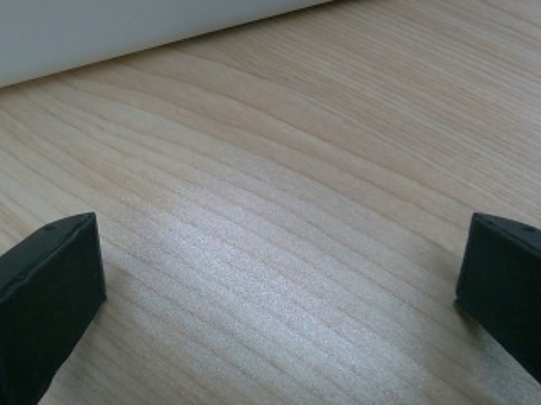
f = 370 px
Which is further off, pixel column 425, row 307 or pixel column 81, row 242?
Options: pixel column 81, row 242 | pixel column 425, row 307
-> pixel column 425, row 307
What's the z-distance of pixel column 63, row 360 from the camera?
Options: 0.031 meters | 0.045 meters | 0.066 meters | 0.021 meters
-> 0.066 meters
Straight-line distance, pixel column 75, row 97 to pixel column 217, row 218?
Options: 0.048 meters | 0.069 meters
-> 0.069 meters
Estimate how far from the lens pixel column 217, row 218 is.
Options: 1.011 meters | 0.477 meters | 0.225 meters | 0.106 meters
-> 0.106 meters
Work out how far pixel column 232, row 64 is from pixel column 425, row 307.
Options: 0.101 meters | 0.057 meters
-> 0.101 meters
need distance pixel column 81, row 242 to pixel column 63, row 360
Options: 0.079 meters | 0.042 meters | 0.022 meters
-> 0.022 meters
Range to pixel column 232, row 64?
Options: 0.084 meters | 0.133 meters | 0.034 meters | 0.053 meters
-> 0.133 meters
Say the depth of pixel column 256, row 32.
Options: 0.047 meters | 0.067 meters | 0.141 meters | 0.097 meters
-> 0.141 meters
